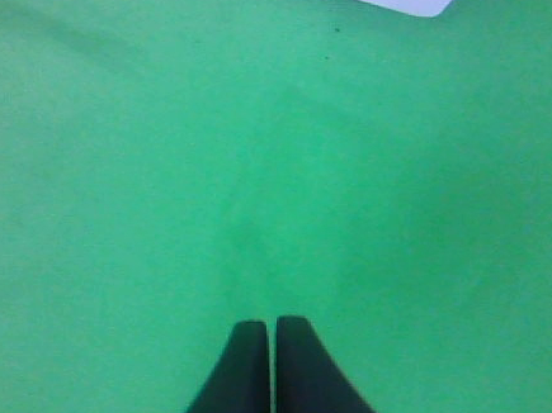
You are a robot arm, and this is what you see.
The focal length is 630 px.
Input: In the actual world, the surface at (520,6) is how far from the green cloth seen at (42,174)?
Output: 0.172 m
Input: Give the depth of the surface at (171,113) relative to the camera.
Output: 0.216 m
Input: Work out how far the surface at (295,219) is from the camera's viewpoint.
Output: 0.218 m
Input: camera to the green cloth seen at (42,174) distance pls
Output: 0.215 m
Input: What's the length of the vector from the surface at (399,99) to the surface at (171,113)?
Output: 0.078 m
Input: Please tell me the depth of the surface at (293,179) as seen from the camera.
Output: 0.218 m
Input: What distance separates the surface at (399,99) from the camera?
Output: 0.219 m
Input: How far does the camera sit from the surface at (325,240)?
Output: 0.219 m
